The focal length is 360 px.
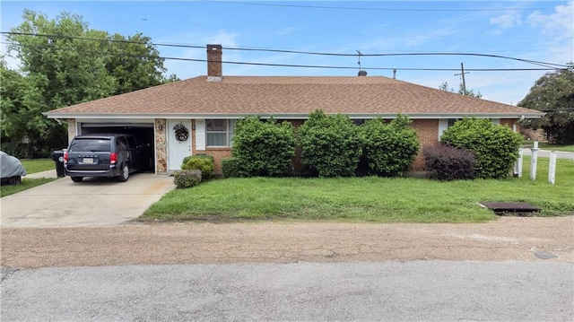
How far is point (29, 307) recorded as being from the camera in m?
3.60

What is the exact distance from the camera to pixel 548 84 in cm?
4631

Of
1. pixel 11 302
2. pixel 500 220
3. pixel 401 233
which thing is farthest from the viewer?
pixel 500 220

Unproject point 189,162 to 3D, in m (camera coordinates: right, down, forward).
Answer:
(-3.38, 0.06, 12.53)

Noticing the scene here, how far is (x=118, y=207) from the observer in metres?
8.66

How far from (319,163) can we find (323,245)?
7.74 meters

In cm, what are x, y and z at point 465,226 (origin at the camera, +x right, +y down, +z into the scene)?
(349, 128, 704)

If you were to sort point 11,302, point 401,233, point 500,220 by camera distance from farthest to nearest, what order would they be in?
point 500,220
point 401,233
point 11,302

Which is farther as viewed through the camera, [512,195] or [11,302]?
[512,195]

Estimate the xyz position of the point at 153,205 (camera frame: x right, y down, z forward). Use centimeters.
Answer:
(-311, 105, 843)

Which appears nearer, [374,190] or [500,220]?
[500,220]

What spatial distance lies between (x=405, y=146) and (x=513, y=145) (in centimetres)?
387

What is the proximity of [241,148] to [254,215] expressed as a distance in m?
5.69

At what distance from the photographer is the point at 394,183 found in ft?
38.9

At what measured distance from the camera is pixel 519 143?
43.1 ft

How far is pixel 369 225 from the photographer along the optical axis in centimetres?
704

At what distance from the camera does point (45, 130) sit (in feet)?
82.0

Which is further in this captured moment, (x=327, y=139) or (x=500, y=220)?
(x=327, y=139)

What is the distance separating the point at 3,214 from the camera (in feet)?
26.1

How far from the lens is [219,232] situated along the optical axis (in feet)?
21.2

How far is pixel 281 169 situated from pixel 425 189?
16.6 feet

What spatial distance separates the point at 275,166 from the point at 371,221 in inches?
242

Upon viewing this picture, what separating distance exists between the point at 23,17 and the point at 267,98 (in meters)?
21.2
